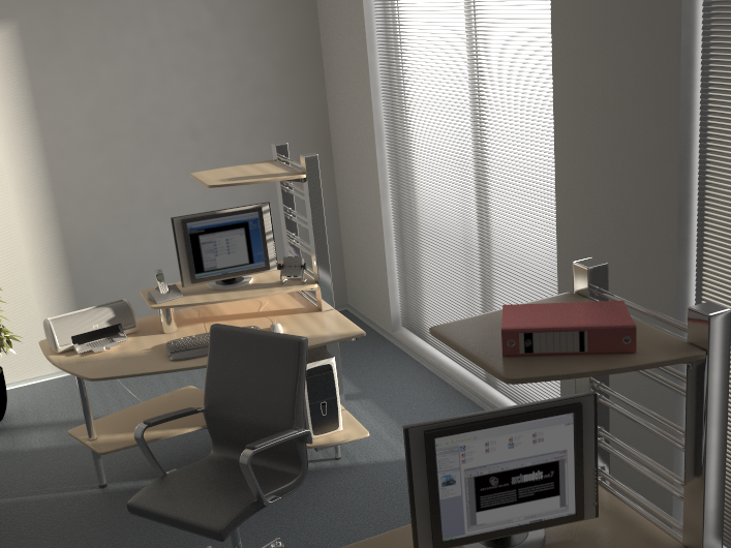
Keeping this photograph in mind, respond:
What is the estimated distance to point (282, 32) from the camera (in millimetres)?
6322

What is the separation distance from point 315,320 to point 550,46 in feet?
5.87

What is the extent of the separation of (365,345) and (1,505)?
2.53 m

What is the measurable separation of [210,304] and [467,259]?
1.47 meters

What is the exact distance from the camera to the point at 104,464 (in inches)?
197

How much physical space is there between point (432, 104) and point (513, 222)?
979mm

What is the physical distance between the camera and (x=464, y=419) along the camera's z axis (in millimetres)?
2320

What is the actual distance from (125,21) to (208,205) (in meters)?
1.32

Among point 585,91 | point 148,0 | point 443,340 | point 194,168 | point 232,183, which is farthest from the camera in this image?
point 194,168

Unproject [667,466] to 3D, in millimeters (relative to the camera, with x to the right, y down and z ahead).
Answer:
(1264, 807, 3801)

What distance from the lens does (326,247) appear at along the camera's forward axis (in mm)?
4787

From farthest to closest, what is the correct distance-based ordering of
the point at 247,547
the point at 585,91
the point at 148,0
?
the point at 148,0 → the point at 247,547 → the point at 585,91

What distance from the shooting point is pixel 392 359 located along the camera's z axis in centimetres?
602

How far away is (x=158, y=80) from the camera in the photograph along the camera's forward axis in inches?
239

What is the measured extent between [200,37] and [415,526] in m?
4.51

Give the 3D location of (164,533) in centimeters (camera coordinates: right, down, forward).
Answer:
(-94, 122, 432)

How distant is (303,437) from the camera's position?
3704 millimetres

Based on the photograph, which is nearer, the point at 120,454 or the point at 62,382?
the point at 120,454

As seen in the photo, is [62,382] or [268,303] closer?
[268,303]

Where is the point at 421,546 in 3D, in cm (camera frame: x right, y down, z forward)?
(15, 72, 240)

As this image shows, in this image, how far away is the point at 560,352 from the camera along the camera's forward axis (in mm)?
2223

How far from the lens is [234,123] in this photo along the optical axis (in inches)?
250
